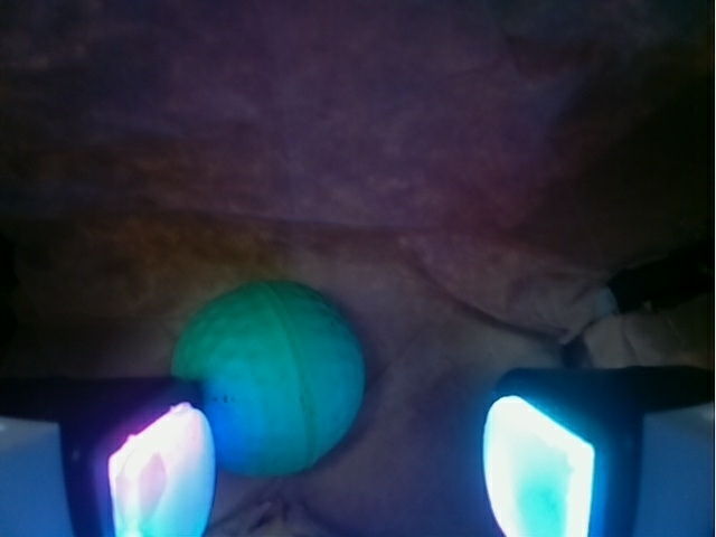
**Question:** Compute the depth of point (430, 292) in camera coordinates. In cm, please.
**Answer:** About 9.9 centimetres.

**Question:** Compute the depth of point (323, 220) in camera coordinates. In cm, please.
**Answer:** About 8.7 centimetres.

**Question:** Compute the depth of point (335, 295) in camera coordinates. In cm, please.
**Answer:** About 10.0 centimetres.

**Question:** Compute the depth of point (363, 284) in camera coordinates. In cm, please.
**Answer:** About 10.0 centimetres.

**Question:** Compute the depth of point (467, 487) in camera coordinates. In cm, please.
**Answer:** About 8.5 centimetres.

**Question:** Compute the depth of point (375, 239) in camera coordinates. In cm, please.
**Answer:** About 9.1 centimetres.

